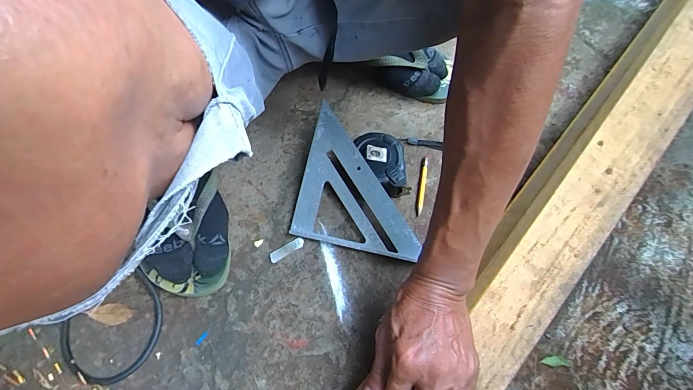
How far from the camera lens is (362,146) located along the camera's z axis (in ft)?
1.456

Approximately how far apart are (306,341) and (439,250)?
189 millimetres

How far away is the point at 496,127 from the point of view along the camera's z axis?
226mm

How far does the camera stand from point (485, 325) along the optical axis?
354 millimetres

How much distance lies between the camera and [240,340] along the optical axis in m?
0.373

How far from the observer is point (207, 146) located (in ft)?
0.495

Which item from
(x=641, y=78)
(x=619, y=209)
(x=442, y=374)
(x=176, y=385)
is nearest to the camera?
(x=442, y=374)

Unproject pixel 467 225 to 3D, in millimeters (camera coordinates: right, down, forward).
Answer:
(99, 25, 273)

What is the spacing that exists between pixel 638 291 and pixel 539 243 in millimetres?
146

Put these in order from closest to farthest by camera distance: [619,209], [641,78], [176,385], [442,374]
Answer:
[442,374]
[176,385]
[619,209]
[641,78]

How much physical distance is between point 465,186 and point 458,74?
3.29 inches

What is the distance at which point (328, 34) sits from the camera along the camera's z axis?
1.109 ft

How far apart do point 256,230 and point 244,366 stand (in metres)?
0.156

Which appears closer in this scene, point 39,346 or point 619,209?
point 39,346

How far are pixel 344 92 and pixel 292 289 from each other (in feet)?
1.030

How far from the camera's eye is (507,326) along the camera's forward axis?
1.162 feet

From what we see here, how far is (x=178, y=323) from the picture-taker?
379 millimetres

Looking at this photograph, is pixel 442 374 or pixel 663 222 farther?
pixel 663 222

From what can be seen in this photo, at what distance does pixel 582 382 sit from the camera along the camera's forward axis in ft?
1.212

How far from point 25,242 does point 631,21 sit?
881 mm

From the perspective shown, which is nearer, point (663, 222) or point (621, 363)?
point (621, 363)

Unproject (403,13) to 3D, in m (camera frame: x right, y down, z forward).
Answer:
(0.050, -0.160, 0.294)

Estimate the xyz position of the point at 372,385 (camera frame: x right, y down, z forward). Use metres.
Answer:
(0.024, 0.175, 0.309)
